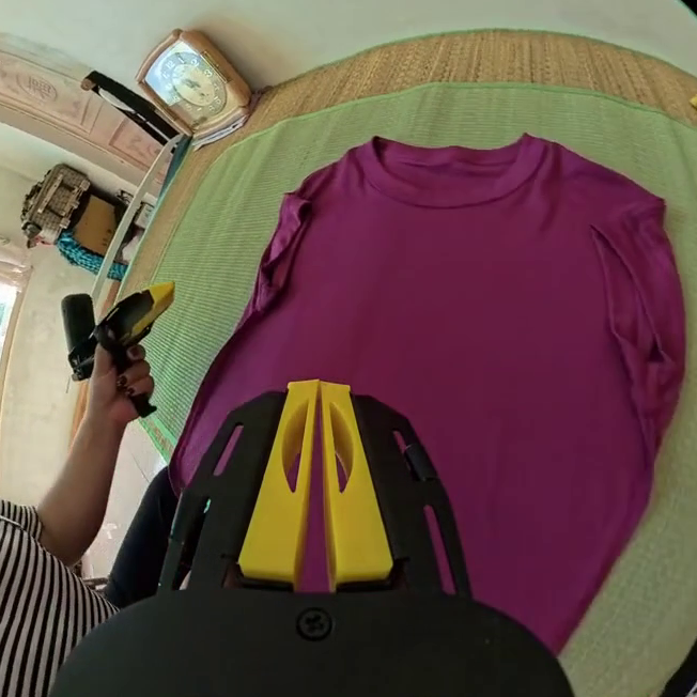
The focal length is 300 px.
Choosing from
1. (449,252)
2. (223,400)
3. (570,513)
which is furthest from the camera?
(223,400)

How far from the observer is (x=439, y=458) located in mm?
251

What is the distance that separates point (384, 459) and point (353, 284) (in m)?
0.299

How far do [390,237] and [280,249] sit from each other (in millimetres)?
172

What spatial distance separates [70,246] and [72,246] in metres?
0.022

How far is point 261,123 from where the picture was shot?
0.664 m

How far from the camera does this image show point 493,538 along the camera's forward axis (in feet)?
0.676

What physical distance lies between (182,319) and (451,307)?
52.5cm

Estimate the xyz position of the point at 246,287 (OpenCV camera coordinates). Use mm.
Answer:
(-167, -105, 478)

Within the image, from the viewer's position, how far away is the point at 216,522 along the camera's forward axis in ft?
0.193

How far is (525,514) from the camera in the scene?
20.1 centimetres

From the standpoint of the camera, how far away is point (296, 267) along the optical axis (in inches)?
16.56

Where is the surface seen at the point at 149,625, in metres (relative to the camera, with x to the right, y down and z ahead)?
(-0.035, 0.049, 0.031)

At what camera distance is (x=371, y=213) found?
0.379 m

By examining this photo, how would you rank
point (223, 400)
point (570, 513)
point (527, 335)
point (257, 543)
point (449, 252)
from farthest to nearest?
point (223, 400) → point (449, 252) → point (527, 335) → point (570, 513) → point (257, 543)

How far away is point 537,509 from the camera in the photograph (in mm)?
198

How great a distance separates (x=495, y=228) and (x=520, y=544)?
302 mm

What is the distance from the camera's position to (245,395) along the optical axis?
0.399 metres

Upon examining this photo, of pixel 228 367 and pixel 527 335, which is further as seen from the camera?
pixel 228 367

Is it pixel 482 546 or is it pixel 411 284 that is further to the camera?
pixel 411 284

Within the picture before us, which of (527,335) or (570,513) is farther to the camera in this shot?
(527,335)

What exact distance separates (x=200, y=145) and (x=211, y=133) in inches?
3.28

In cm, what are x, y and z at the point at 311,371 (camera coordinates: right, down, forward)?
(-4.4, 2.7, 35.3)
